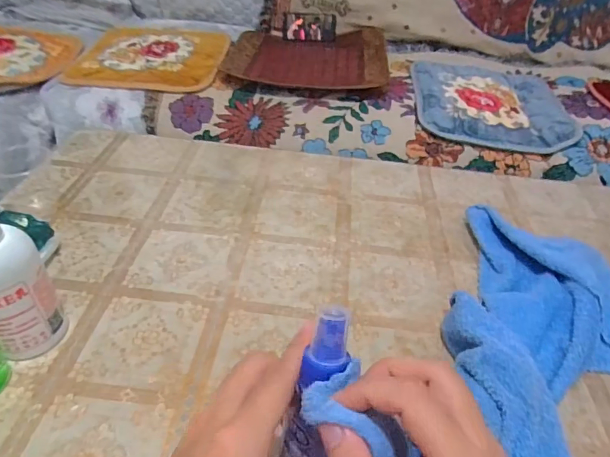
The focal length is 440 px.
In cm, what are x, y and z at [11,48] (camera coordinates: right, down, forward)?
(-76.8, -47.2, 114.3)

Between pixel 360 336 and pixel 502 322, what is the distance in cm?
13.2

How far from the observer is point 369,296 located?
470 millimetres

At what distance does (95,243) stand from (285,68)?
2.632ft

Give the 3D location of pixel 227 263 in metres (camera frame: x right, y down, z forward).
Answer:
(-0.088, 0.040, 0.497)

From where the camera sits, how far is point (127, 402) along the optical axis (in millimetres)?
367

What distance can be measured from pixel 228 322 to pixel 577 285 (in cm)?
36.1

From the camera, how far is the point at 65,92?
3.396 feet

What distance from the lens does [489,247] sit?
1.708 ft

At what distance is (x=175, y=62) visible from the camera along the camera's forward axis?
3.633 ft

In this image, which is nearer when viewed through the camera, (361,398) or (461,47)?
(361,398)

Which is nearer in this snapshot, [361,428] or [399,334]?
[361,428]

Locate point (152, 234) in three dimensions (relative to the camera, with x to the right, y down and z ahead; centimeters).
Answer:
(-18.3, 0.8, 52.6)

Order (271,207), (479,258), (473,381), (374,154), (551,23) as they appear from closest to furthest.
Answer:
1. (473,381)
2. (479,258)
3. (271,207)
4. (374,154)
5. (551,23)

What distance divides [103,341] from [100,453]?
0.346 feet

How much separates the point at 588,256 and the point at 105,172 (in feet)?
2.034

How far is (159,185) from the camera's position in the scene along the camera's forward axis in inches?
23.52

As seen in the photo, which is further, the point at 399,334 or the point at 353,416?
the point at 399,334

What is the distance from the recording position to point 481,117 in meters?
1.003

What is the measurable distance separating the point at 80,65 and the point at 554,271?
1.145 m

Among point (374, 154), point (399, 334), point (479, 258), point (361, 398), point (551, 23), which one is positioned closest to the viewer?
point (361, 398)

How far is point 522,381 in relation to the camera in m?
0.351

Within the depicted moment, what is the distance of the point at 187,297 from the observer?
45.4cm
